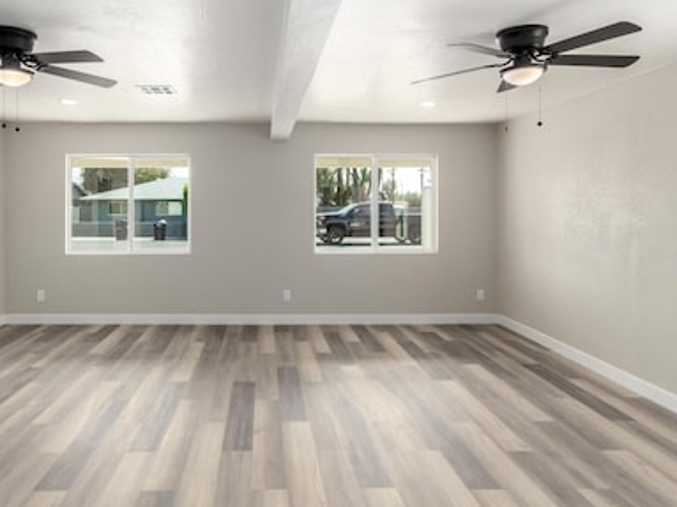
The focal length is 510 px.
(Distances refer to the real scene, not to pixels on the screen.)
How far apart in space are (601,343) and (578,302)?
0.46 meters

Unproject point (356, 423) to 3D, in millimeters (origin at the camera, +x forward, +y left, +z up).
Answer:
(3573, -92, -1120)

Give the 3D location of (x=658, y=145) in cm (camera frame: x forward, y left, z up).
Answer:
(421, -238, 84)

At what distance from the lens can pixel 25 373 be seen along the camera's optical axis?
4.23 metres

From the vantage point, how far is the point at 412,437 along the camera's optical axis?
341cm

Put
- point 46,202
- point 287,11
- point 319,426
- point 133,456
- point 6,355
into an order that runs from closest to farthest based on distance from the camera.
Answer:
point 287,11
point 133,456
point 319,426
point 6,355
point 46,202

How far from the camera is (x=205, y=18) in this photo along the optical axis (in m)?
2.66

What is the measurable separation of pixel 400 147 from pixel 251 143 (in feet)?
6.15

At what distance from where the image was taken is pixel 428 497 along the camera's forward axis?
271 centimetres

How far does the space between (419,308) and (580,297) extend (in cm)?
195

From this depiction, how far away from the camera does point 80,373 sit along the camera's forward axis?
4303 mm

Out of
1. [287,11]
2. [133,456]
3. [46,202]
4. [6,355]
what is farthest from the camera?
[46,202]

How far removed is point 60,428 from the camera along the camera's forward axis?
10.6 feet

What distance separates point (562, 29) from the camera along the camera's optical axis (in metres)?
3.14

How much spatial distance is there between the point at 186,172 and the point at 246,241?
1158mm

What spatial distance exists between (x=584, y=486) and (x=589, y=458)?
1.22 feet

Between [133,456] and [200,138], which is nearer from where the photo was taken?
[133,456]

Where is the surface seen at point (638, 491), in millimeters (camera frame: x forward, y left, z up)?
(2905, -1466, -1174)

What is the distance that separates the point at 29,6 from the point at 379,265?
193 inches

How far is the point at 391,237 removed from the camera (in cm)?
672

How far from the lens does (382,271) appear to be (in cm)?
659

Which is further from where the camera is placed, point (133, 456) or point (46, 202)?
point (46, 202)
